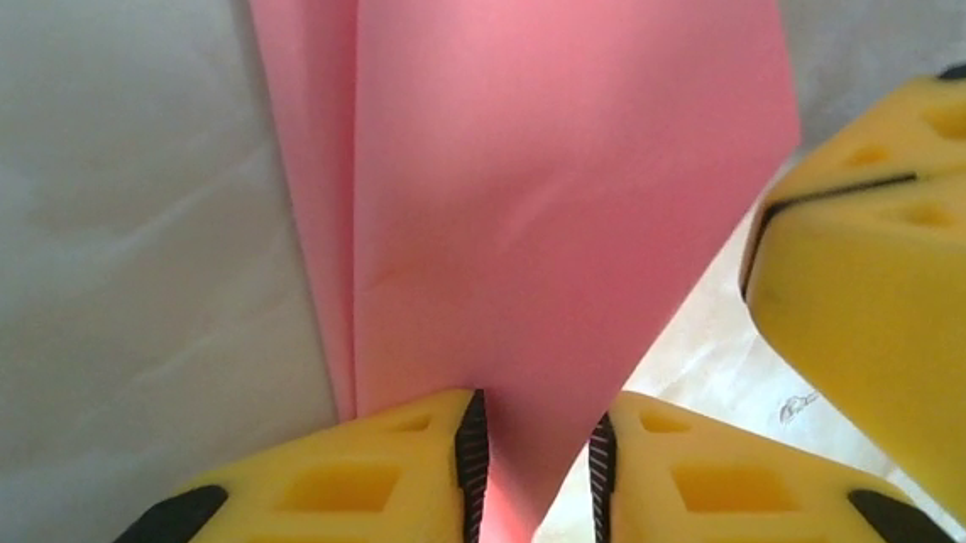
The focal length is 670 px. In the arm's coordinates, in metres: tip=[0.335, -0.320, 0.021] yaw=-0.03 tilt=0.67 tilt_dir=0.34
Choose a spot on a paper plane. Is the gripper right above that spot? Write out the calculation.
Paper plane: pixel (559, 105)
Where the gripper would land: (536, 421)
Error right in the picture ~ 0.006 m
Error up in the picture ~ 0.044 m
Picture right, in the arm's axes = (cos(yaw), sin(yaw)) = (cos(-0.03), sin(-0.03)) = (1.000, -0.030)
Picture up, in the arm's axes = (-sin(yaw), cos(yaw)) = (0.030, 1.000)
Move = error right * picture right + error up * picture up = 0.006 * (1.000, -0.030) + 0.044 * (0.030, 1.000) = (0.007, 0.044) m
Goal = tip + move = (0.335, -0.320) + (0.007, 0.044) = (0.342, -0.276) m
Length of the move = sqrt(0.007**2 + 0.044**2) = 0.045 m
Lined up (within 0.02 m)? 0.045 >= 0.02, so no
